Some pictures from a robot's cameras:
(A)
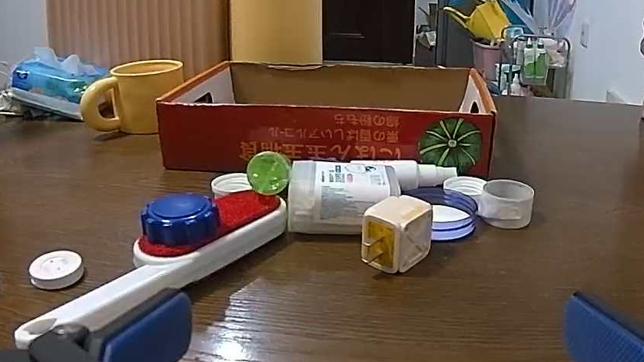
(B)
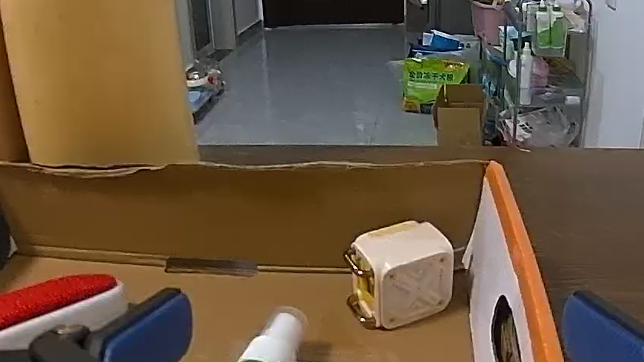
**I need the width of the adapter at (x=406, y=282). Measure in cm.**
5.4 centimetres

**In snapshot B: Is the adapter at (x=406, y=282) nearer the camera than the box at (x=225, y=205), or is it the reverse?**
The adapter

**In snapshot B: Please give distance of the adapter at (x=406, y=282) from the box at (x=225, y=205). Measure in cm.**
11.2 centimetres

